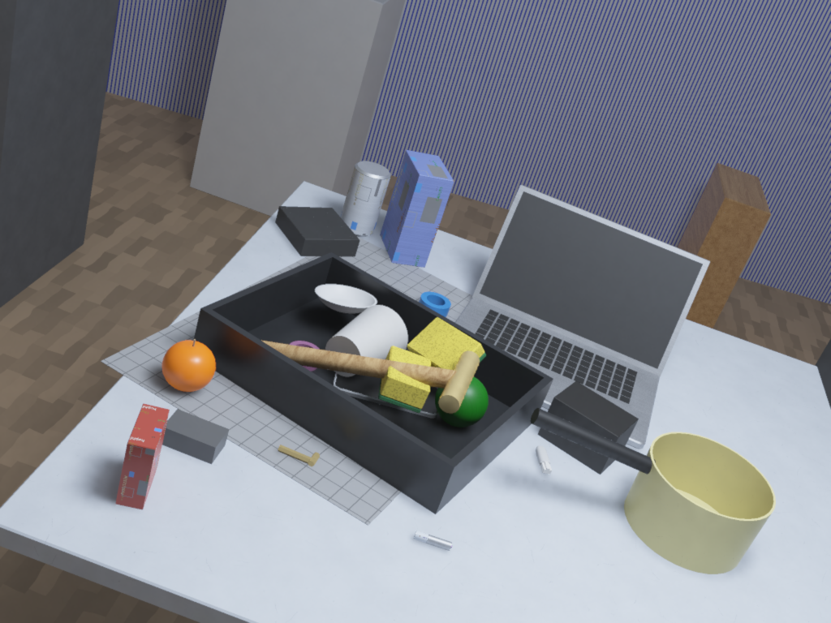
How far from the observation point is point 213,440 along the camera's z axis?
1.17 m

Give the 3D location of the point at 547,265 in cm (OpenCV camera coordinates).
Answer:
(22.3, -7.7, 168.9)

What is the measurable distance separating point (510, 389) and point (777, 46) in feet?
10.90

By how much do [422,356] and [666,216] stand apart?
3483 mm

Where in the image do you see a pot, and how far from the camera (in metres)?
[695,478], 1.389 metres

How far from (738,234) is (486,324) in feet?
7.89

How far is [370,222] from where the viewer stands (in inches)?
70.62

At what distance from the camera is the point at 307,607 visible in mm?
1028

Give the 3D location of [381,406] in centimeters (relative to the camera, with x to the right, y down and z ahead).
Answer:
(-4.6, 13.0, 136.5)

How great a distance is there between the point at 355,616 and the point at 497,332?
2.209 feet

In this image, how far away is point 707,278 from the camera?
12.622 feet

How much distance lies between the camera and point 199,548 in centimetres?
105.4

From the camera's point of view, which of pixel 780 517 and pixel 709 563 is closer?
pixel 709 563

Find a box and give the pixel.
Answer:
[592, 418]

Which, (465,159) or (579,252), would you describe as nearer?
(579,252)

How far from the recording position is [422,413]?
1370 mm

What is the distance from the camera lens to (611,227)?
66.04 inches

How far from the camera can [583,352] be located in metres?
1.65

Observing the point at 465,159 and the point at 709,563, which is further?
the point at 465,159
